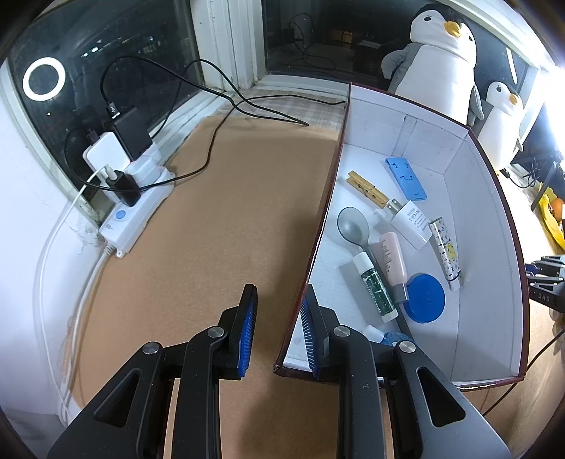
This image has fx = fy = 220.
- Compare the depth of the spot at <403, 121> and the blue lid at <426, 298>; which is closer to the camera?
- the blue lid at <426, 298>
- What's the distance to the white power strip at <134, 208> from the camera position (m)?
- 0.219 m
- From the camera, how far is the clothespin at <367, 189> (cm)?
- 24.1 cm
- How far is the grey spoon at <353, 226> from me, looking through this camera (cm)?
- 22.5 cm
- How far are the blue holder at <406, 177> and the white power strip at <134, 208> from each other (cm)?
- 35.8 cm
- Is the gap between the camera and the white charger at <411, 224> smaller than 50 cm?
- yes
